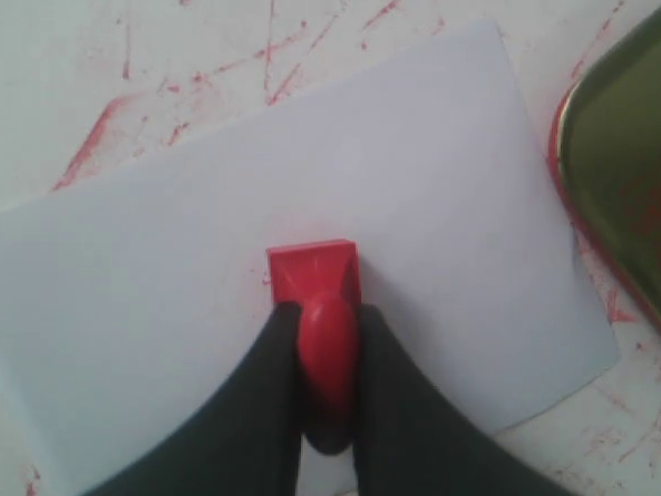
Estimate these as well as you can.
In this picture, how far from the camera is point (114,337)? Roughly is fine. Roughly 138 mm from the viewpoint.
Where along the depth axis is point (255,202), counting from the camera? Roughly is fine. Around 141 mm.
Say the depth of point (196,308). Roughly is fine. It's about 140 mm away.
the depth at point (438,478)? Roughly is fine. That's 66 mm.
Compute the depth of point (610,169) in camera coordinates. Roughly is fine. That's 156 mm.
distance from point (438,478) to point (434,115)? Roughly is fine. Straight line: 104 mm.
